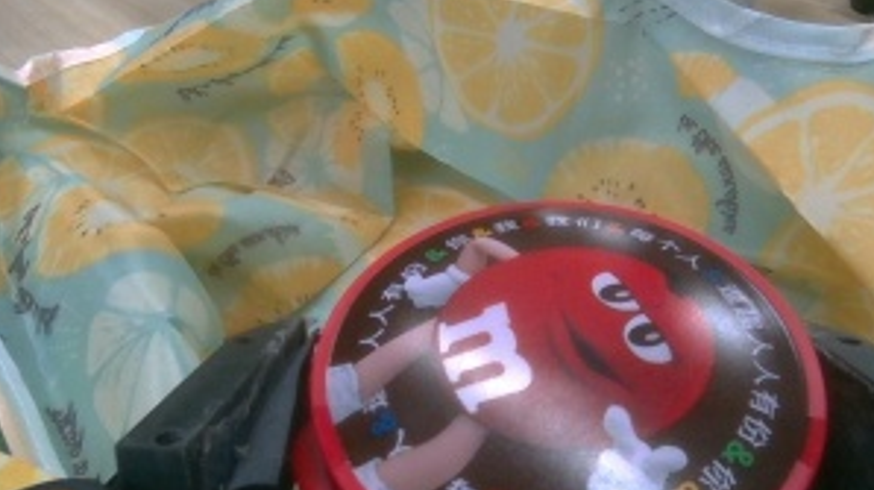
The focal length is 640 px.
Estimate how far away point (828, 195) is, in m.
0.127
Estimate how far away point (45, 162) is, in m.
0.178
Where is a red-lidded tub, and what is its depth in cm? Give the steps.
Location: (561, 447)
Endpoints: (309, 431), (822, 431)
Size in pixels = 822 − 309 = 513 px
Physical size ≈ 6.1 cm
Distance from the camera = focal length × physical size / size in pixels = 640 × 6.1 / 513 = 7.6 cm
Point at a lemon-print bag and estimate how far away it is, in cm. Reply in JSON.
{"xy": [151, 189], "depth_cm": 20.6}
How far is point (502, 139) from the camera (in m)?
0.185
